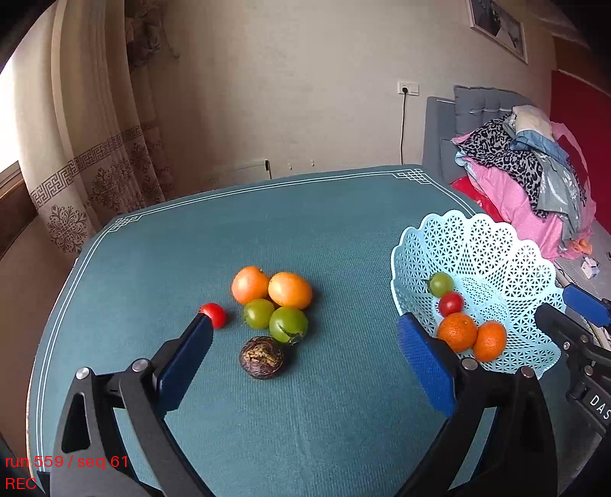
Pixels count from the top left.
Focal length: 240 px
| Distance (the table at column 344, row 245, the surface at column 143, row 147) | 961 millimetres. |
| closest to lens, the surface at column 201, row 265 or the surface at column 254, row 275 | The surface at column 254, row 275. |
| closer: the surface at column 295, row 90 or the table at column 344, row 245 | The table at column 344, row 245. |
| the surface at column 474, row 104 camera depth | 1009 millimetres. |
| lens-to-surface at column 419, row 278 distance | 232 millimetres. |
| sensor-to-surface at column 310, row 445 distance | 136 millimetres. |
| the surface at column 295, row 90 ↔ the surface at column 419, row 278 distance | 1265 millimetres. |
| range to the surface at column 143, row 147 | 758 millimetres. |
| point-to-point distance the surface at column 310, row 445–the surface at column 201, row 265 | 246 millimetres. |
